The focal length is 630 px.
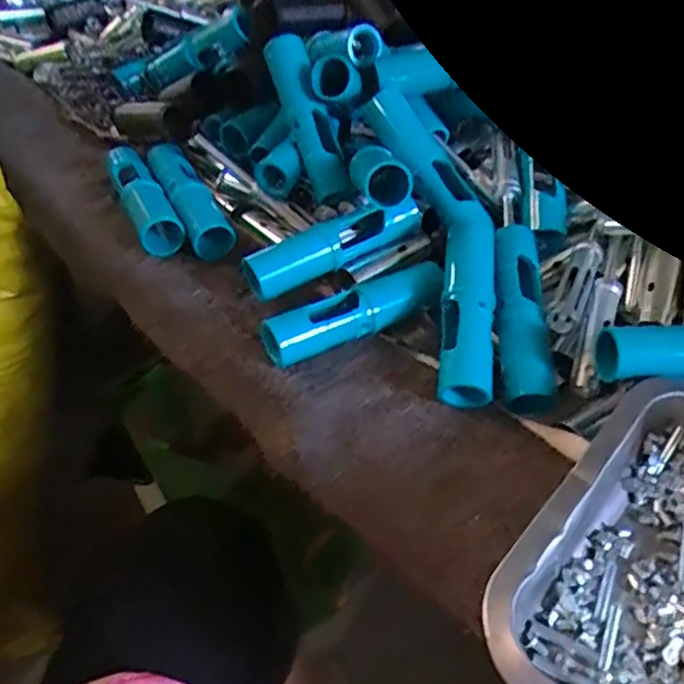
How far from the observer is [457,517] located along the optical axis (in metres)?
0.32

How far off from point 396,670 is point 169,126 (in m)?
0.69

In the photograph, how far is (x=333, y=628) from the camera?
85.5 centimetres

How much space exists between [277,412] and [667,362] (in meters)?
0.21

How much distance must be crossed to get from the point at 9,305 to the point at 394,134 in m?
0.40

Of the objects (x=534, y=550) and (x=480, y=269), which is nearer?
(x=534, y=550)

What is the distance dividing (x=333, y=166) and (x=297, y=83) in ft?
0.20

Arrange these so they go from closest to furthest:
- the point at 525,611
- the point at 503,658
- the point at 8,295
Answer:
the point at 503,658, the point at 525,611, the point at 8,295

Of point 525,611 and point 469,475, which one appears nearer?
point 525,611

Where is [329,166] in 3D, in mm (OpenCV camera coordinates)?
(-9, -124, 448)

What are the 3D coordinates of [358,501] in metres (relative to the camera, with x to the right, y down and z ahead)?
(0.009, 0.084, 0.333)

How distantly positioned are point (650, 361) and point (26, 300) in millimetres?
539

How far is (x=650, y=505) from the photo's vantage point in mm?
306

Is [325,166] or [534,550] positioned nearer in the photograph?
[534,550]

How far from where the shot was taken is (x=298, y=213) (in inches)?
18.81

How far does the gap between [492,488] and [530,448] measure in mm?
36

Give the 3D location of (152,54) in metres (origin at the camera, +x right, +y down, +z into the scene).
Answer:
(-0.190, -0.288, 0.634)

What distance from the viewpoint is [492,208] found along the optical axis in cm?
44.1

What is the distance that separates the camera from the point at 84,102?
582mm

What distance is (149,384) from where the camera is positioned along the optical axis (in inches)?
25.39

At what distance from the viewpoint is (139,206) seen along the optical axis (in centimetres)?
44.4

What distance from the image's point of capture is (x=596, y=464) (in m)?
0.29

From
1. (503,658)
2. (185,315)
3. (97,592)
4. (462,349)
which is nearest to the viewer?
(503,658)
